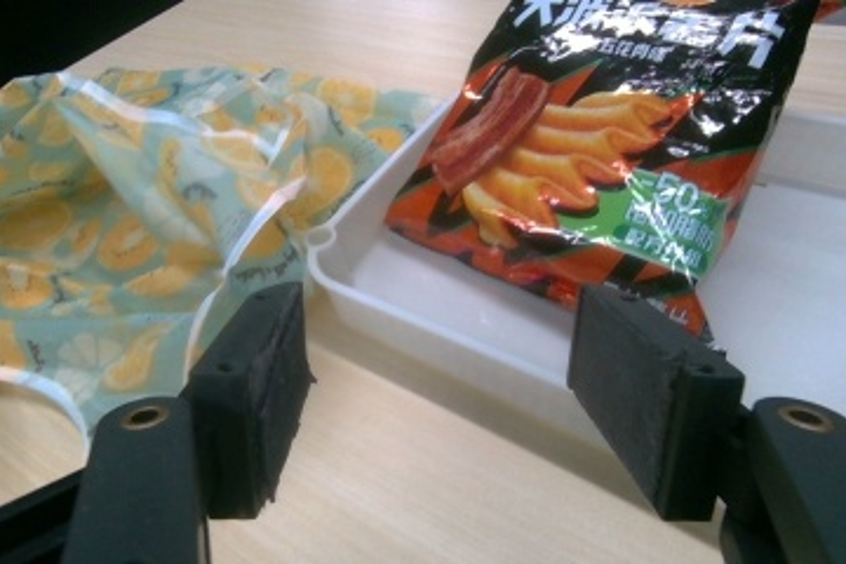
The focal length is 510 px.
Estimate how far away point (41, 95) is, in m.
0.34
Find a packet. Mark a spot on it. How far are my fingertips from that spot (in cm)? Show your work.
Where the fingertips would meet: at (432, 311), depth ≈ 11.2 cm
Packet: at (581, 182), depth ≈ 21.7 cm
Ahead = object depth - fingertip depth = 21.7 - 11.2 = 10.5 cm
Right of the fingertips ≈ 7.2 cm
Down from the fingertips ≈ -4.9 cm
Distance = √(ahead² + right² + down²) = √(10.5² + 7.2² + (-4.9)²) = 13.6 cm
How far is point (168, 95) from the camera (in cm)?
39.7
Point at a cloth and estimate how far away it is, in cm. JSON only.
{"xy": [62, 252], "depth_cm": 33.3}
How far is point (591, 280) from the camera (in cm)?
21.8
